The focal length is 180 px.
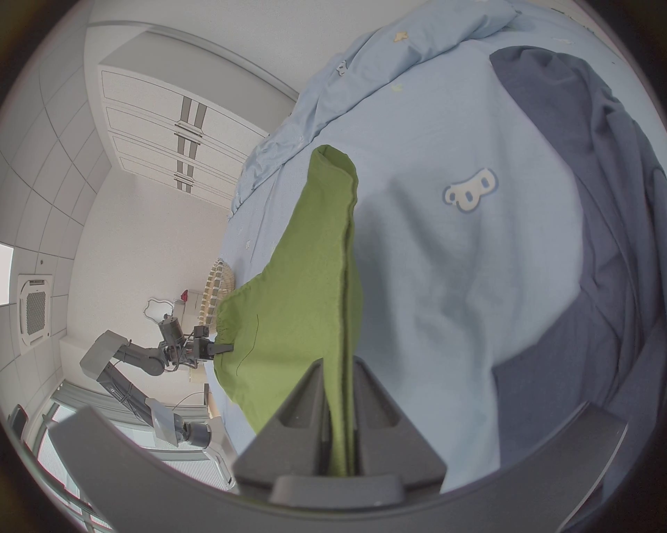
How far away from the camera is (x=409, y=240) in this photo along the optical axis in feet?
0.534

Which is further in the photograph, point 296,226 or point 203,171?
point 203,171

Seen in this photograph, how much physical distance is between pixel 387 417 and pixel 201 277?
3694 millimetres

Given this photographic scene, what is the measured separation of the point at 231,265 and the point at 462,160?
776 millimetres

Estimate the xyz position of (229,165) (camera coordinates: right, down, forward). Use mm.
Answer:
(-918, -901, 1331)

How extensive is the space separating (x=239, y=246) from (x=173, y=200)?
119.56 inches

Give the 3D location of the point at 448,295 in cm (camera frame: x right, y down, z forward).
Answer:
(9.0, 2.2, 12.5)

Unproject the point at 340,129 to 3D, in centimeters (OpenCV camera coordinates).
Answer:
(1.7, -30.2, 33.6)

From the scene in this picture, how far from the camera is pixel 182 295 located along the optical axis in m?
2.541

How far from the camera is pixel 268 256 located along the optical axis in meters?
0.407

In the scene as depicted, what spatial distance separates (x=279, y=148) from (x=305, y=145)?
0.487 feet

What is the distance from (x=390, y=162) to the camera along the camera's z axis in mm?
204

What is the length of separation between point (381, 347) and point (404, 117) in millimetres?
304

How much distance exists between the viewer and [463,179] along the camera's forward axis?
0.133 m

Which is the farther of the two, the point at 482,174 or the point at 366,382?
the point at 482,174

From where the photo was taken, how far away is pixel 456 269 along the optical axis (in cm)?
12.5

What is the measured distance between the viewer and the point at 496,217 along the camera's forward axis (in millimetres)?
108

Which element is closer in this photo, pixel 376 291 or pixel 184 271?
pixel 376 291

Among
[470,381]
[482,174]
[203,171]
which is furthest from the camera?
[203,171]

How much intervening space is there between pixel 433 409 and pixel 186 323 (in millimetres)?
3587

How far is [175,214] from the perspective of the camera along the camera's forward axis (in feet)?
7.979

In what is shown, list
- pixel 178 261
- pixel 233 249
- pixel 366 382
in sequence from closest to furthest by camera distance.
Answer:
pixel 366 382
pixel 233 249
pixel 178 261

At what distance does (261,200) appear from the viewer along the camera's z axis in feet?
2.029
